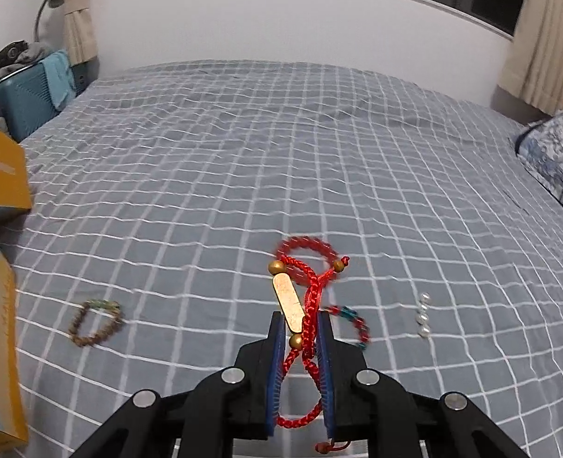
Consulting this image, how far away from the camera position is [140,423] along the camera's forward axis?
54 millimetres

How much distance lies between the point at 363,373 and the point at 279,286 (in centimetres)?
6.1

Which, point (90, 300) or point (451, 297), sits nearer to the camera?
point (90, 300)

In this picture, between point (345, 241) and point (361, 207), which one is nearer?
point (345, 241)

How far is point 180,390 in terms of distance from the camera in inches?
7.89

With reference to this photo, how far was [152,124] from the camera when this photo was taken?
653mm

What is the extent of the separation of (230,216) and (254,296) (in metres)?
0.136

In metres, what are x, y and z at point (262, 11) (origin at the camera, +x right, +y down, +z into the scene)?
(-0.085, -0.796, 0.824)

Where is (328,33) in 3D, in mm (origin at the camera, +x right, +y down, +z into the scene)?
(155, -720, 862)

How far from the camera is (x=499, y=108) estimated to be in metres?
0.903

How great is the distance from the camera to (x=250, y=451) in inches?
6.57

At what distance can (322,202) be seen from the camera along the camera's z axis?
0.413m

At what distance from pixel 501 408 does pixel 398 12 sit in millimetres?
1160

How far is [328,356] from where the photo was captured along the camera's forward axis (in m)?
0.087

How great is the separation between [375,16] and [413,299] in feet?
3.332

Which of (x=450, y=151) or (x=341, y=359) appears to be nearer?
(x=341, y=359)

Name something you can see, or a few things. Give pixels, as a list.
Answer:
- blurred bead bracelet (356, 321)

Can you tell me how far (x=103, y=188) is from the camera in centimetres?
42.2
